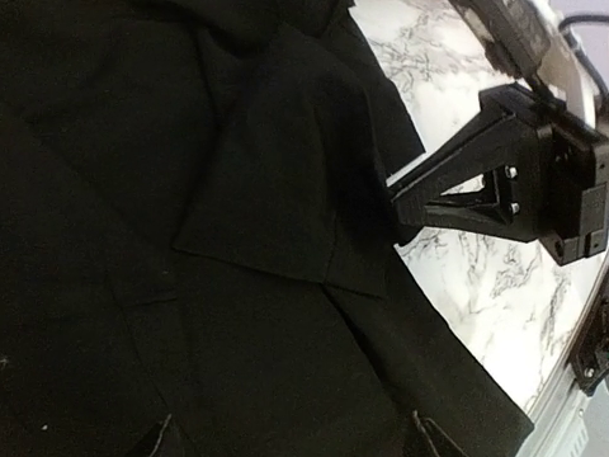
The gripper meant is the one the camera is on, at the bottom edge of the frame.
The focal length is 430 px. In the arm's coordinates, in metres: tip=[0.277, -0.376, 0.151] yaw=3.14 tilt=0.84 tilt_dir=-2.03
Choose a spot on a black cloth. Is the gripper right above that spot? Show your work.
Black cloth: at (67, 163)
Spot straight below the gripper: (181, 392)
Gap right in the image ~ -0.072 m
Gap up in the image ~ 0.119 m
Image right, in the arm's axes = (cos(yaw), sin(yaw)) = (cos(3.14), sin(3.14)) = (-1.000, 0.002)
Image up, in the arm's axes = (-sin(yaw), cos(yaw)) = (-0.002, -1.000)
Move = gap right * image right + gap up * image up = -0.072 * (-1.000, 0.002) + 0.119 * (-0.002, -1.000) = (0.072, -0.119) m
Goal = tip + move = (0.277, -0.376) + (0.072, -0.119) = (0.349, -0.495) m
Distance to move = sqrt(0.072**2 + (-0.119)**2) = 0.139 m
Lined up (within 0.02 m)? 0.139 >= 0.02, so no
